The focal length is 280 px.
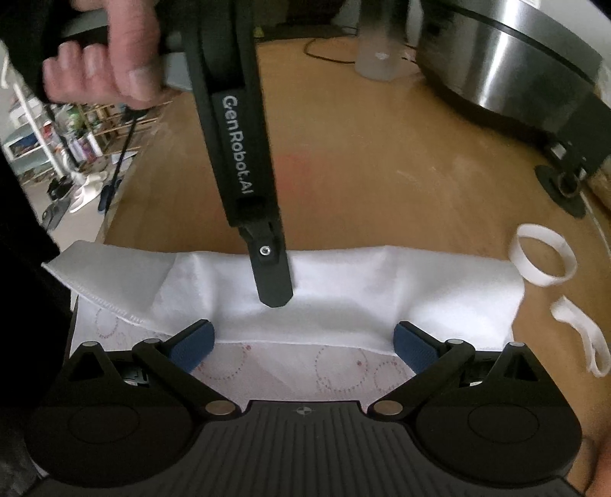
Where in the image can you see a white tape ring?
(542, 260)

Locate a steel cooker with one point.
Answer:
[516,65]

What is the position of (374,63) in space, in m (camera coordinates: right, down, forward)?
(0.101, -0.275, 0.315)

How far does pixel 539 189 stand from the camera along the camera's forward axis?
0.694 ft

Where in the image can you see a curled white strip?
(587, 328)

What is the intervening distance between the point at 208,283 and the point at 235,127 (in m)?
0.08

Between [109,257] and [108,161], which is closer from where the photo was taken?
[109,257]

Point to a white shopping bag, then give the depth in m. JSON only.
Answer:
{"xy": [382, 291], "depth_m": 0.135}

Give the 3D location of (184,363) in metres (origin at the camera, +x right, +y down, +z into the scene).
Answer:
(-0.044, 0.038, 0.093)

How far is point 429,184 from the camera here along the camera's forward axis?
0.21 meters

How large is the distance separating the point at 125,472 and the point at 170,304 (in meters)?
0.10

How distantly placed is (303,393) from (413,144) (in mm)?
243

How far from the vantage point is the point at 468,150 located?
0.24m

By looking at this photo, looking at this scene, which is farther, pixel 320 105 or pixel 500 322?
pixel 320 105

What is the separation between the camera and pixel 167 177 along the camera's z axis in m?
0.22

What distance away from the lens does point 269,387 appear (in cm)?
12.5

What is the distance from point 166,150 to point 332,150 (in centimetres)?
16.4

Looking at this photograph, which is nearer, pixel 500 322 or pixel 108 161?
pixel 500 322

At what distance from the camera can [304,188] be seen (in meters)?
0.21

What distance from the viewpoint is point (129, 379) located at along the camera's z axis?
0.246ft

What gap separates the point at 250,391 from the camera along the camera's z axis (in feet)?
0.41
